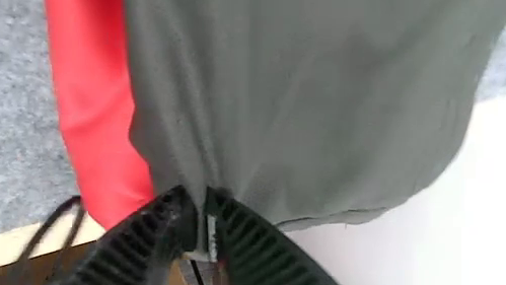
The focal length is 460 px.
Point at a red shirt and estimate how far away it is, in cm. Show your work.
Pixel: (86, 56)
Edges: (51, 67), (126, 59)
Size in the image = √((126 - 51)² + (67 - 59)²) = 75 px
Real size ≈ 2.6 cm
Depth = focal length × real size / size in the image = 460 × 2.6 / 75 = 15.9 cm
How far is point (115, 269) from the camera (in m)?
0.098
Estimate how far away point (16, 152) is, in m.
0.164
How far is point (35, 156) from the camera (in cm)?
16.7
